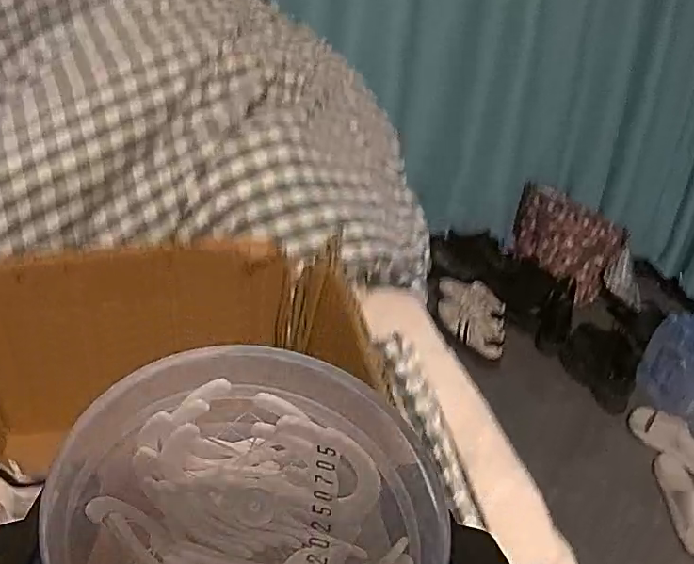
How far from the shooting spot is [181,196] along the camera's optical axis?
0.428 meters

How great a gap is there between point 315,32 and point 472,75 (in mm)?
459

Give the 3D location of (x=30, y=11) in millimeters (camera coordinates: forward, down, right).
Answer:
(407, -240, -259)

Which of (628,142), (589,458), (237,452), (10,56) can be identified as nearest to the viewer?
(237,452)

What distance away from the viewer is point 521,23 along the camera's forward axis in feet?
4.732

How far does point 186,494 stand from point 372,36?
55.96 inches

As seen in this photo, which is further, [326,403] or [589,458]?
[589,458]

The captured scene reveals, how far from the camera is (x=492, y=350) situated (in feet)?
4.759

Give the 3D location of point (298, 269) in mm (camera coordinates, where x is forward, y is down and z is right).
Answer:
(342, -7, -29)

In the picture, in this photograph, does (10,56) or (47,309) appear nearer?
(47,309)

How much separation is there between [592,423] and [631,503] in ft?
0.807

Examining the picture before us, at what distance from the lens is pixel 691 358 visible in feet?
4.341

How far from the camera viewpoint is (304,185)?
0.462m

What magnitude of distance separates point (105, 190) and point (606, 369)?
55.25 inches

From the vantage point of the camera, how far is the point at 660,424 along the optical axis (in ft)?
4.322

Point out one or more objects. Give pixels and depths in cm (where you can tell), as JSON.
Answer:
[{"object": "clear tub", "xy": [242, 536]}, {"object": "cardboard box", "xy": [91, 337], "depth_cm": 33.8}]

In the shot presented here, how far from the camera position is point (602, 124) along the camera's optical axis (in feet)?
5.613

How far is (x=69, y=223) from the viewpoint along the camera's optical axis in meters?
0.392
